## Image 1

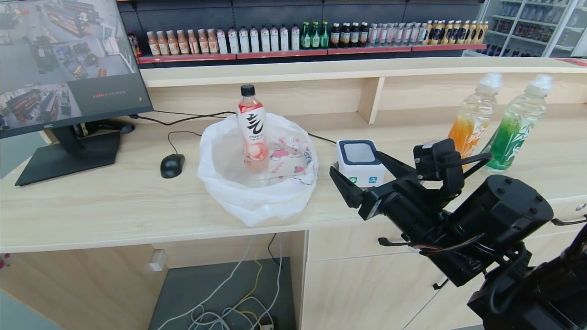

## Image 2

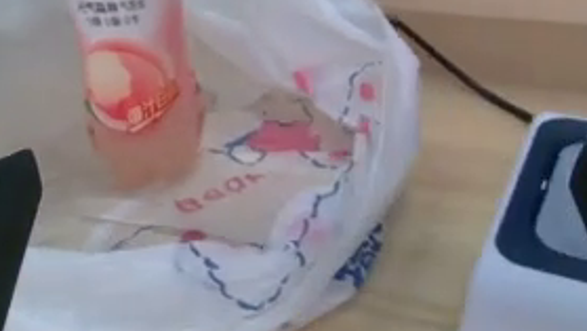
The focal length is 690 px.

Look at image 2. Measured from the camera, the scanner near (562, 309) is 0.222 metres away.
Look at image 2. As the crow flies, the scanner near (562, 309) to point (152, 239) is 0.207 metres.
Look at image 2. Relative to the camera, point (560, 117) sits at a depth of 0.294 metres.
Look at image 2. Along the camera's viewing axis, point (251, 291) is 0.268 metres out.
